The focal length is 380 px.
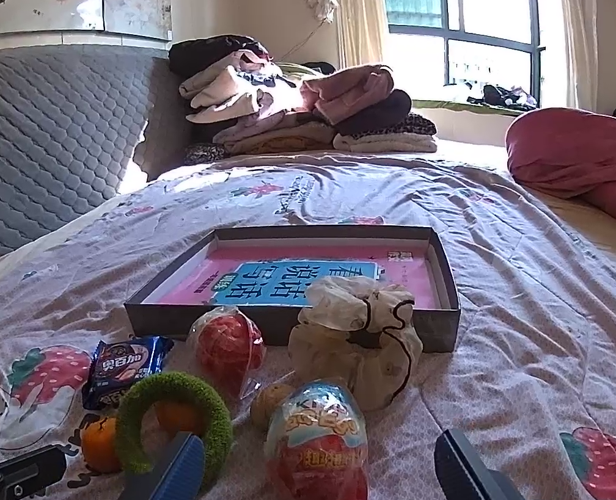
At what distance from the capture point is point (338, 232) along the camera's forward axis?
0.503 meters

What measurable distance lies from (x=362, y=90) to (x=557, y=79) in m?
2.320

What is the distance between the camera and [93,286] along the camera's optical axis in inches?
17.33

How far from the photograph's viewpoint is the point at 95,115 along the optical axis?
101.3cm

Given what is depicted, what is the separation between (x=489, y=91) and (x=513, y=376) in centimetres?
323.9

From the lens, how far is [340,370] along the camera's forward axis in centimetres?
22.5

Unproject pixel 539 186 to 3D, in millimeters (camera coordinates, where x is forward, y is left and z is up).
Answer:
(806, -568, 190)

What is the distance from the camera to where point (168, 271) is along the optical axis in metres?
0.416

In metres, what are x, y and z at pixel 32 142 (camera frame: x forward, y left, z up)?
(0.771, 0.716, 0.334)

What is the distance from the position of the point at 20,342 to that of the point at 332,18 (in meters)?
2.952

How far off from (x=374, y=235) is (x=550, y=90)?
11.082 feet

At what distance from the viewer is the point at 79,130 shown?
3.114 feet

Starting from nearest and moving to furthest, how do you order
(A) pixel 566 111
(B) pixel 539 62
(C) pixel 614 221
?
(C) pixel 614 221 → (A) pixel 566 111 → (B) pixel 539 62

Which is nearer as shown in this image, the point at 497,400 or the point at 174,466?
the point at 174,466

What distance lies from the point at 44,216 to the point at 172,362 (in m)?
0.798

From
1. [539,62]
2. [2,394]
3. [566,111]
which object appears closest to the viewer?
[2,394]

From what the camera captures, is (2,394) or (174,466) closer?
(174,466)

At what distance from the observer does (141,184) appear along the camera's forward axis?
1220mm

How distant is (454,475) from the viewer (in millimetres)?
82

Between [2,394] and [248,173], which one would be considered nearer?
[2,394]

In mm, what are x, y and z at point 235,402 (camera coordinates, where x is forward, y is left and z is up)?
(235, 50, -102)

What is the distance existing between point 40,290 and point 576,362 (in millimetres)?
650

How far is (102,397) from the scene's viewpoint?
234 millimetres
